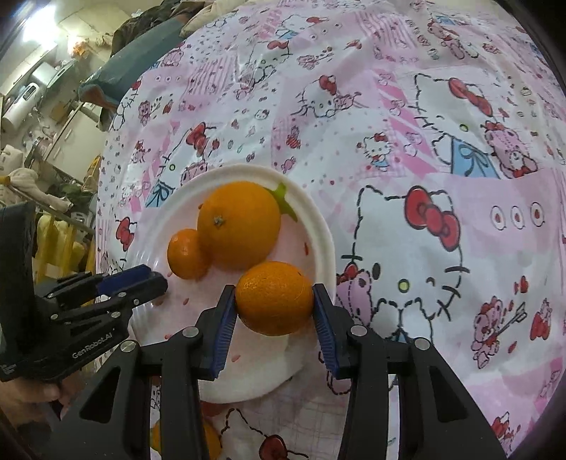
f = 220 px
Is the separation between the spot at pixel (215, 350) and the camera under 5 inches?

Yep.

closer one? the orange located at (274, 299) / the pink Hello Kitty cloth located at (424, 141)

The orange.

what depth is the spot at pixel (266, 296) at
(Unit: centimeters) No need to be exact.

10 centimeters.

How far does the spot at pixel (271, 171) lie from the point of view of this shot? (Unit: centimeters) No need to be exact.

17 centimeters.

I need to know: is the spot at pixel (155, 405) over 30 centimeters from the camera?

Nope.

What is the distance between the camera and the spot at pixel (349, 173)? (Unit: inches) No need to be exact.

6 inches.

